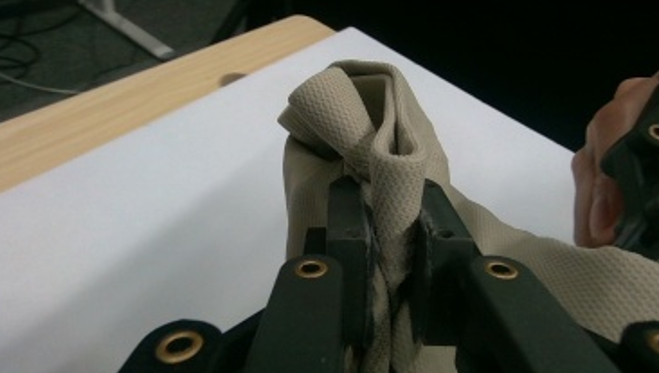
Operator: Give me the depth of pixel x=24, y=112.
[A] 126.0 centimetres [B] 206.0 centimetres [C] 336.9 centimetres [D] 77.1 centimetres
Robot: [A] 126.0 centimetres
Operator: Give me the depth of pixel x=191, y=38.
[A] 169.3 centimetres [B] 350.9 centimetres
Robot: [A] 169.3 centimetres
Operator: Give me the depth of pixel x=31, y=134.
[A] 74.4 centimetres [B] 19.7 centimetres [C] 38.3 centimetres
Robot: [C] 38.3 centimetres
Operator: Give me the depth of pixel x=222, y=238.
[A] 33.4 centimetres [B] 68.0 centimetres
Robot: [A] 33.4 centimetres
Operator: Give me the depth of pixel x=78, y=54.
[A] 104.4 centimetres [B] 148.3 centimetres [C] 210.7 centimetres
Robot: [B] 148.3 centimetres
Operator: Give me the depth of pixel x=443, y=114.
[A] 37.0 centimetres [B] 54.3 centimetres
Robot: [B] 54.3 centimetres
